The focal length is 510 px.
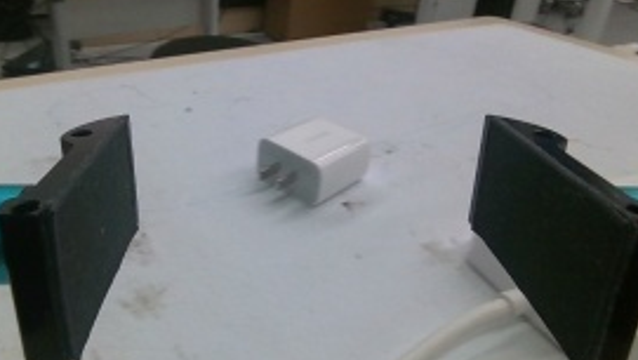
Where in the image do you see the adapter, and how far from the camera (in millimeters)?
(314, 158), 274 millimeters

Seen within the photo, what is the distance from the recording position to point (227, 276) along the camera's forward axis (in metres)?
0.230

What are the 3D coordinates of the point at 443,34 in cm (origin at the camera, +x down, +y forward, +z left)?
(-18.1, 63.8, -15.2)

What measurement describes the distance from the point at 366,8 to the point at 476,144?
275.2cm

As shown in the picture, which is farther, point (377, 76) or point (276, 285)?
point (377, 76)

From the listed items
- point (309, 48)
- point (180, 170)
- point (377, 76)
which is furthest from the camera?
point (309, 48)

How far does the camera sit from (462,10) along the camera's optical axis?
242.7cm

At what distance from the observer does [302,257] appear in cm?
24.8

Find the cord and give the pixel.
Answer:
[432, 356]

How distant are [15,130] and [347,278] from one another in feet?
0.787

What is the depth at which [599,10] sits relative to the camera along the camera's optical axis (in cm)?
233.2

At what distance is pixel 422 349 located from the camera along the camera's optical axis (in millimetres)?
198

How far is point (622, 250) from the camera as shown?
0.075 m

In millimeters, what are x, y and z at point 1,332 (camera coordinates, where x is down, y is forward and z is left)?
(59, 185, 121)

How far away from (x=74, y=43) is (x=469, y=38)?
1636 millimetres

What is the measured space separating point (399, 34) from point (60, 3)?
140.3 centimetres

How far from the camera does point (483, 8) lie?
1576 mm

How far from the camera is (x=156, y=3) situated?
184.9 centimetres

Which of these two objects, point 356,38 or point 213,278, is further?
point 356,38
